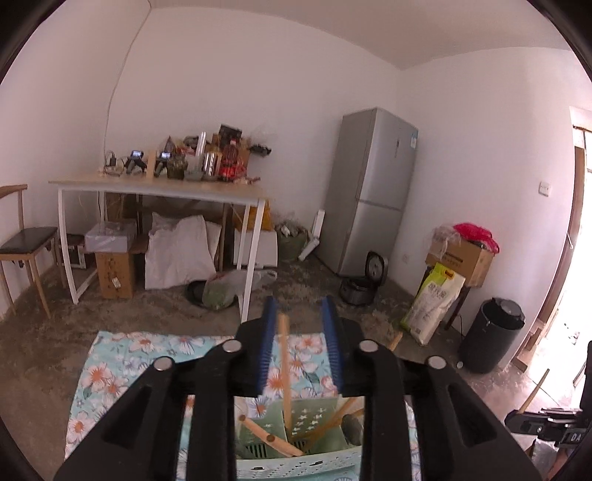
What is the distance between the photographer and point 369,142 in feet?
5.720

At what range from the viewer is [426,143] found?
1.817 meters

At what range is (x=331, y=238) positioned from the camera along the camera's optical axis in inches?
86.80

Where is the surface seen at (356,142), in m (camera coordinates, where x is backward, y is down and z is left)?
(-1.895, -0.992, -0.564)

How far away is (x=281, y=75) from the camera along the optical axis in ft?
5.833

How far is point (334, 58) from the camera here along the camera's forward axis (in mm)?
1842

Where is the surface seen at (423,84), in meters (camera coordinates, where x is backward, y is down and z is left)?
(-1.733, -1.829, -1.411)

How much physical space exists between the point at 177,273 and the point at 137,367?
1215 mm

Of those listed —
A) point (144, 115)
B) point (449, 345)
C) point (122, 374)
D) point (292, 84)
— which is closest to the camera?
point (122, 374)

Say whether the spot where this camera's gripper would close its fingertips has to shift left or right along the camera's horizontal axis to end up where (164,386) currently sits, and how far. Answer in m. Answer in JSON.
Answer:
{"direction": "left", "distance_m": 0.044}

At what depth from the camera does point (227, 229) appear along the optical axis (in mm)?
1706

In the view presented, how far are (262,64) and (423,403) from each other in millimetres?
2507

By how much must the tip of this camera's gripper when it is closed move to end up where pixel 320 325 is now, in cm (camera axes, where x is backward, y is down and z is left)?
(-121.8, 43.5, -15.4)

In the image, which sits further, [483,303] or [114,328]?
[483,303]

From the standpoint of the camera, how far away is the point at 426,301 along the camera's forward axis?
129.5 cm

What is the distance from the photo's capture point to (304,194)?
7.438 feet

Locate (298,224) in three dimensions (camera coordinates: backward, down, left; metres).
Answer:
(-2.316, -0.258, -0.028)

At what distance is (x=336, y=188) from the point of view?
85.72 inches

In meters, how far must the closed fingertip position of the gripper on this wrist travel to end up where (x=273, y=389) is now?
0.263

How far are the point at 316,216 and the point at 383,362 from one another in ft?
7.363

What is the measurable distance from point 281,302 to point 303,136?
1.593 m

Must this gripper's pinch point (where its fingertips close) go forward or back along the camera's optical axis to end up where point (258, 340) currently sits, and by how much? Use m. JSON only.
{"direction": "back", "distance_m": 0.044}

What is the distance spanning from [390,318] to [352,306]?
313mm

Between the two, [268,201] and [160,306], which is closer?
[160,306]

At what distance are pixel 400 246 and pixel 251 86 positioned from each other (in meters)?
2.175

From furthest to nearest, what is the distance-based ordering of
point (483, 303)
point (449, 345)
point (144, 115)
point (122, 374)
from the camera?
point (144, 115), point (449, 345), point (483, 303), point (122, 374)

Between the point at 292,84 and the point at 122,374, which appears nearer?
the point at 122,374
